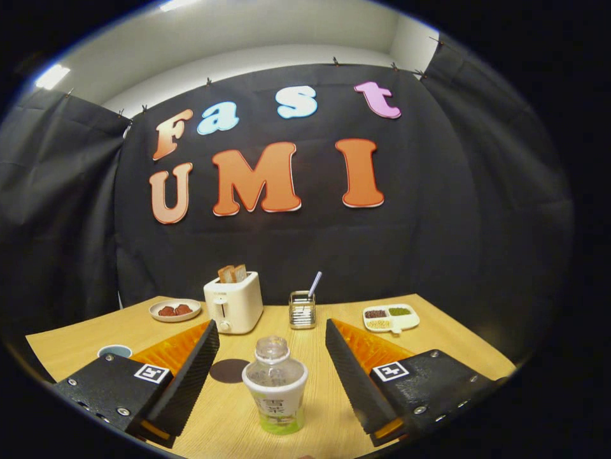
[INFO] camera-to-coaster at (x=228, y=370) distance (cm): 30
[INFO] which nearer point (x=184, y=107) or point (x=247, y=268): point (x=247, y=268)
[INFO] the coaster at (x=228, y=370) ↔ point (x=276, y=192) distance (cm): 64
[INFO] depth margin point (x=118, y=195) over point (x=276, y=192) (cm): 12
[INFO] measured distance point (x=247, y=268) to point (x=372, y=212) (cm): 50
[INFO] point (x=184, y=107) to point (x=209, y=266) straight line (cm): 104
